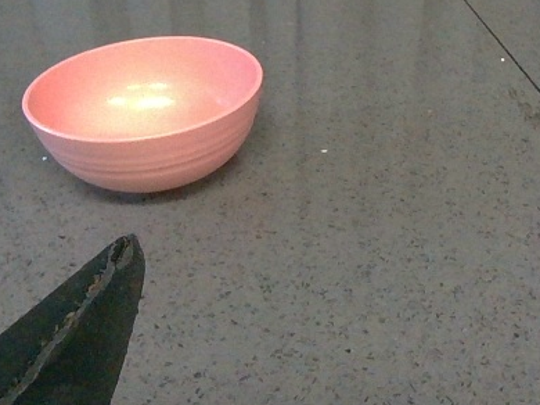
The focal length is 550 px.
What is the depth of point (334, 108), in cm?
41.2
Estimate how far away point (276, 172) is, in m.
0.345
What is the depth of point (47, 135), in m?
0.283
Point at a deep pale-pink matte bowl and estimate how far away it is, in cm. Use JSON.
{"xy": [143, 115], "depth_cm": 39.3}
